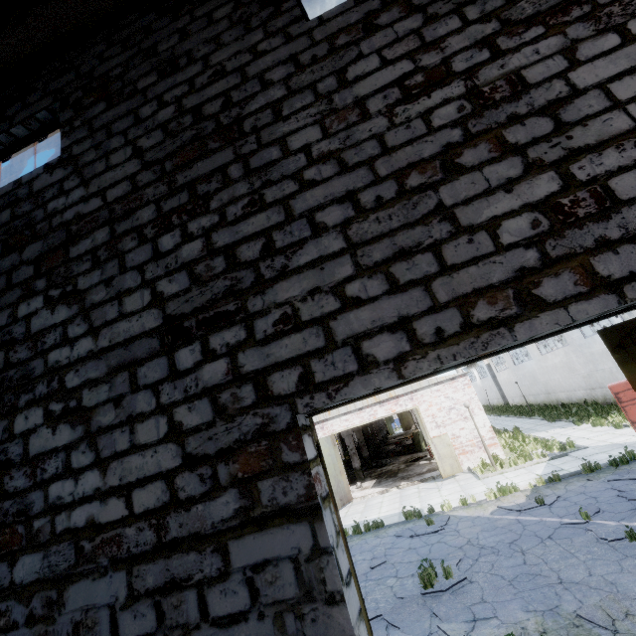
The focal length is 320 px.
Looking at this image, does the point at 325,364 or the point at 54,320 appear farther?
the point at 54,320

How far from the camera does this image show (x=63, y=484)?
2.85 metres

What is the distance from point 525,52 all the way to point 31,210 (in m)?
5.69

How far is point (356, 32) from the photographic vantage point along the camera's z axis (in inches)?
134

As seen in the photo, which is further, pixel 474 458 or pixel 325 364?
pixel 474 458

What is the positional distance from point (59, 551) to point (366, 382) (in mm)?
2968

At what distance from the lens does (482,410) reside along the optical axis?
18656mm

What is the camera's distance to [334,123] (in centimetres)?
315

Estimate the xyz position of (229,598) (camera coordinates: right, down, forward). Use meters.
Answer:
(-0.63, 1.99, 2.26)

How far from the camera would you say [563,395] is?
2936 centimetres

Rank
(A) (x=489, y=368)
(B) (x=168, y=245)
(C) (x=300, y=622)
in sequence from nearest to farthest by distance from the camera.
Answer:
(C) (x=300, y=622) → (B) (x=168, y=245) → (A) (x=489, y=368)

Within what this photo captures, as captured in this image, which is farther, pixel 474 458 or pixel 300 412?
pixel 474 458

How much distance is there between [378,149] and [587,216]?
174 centimetres

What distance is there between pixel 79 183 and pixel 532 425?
3086 centimetres

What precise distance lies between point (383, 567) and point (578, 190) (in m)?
11.1

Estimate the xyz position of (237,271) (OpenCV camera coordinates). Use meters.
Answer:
(-0.76, -0.43, 2.98)

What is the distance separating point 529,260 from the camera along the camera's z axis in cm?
234

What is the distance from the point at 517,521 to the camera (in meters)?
9.80

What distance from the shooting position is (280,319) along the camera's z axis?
2.73 meters

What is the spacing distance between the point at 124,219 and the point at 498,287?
150 inches

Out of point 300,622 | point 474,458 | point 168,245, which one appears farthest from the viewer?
point 474,458

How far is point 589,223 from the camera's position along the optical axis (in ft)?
7.55

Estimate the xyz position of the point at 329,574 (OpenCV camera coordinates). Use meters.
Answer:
(0.08, 1.72, 2.13)
